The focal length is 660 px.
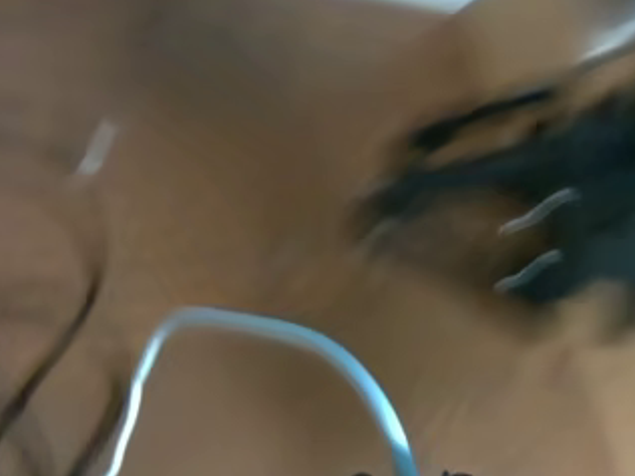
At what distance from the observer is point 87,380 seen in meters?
0.451

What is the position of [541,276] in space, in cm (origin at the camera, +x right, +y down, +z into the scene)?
(7.2, 1.2, 20.2)

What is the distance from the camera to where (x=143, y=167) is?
20.68 inches

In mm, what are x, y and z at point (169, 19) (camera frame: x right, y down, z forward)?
(-120, -183, 582)

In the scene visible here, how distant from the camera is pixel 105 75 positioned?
0.526m

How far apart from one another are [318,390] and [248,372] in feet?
0.242

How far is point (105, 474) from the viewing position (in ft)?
1.445

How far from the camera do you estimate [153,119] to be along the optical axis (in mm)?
543

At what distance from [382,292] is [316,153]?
0.502 ft

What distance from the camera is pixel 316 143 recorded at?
0.657 metres

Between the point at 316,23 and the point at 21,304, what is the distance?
0.422 meters

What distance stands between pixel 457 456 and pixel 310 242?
10.95 inches

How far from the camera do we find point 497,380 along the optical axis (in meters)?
0.751

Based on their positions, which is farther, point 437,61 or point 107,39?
point 437,61

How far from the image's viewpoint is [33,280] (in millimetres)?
448

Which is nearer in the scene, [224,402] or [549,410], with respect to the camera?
[224,402]

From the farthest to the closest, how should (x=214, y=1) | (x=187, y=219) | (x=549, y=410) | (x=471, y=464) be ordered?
(x=549, y=410), (x=471, y=464), (x=214, y=1), (x=187, y=219)
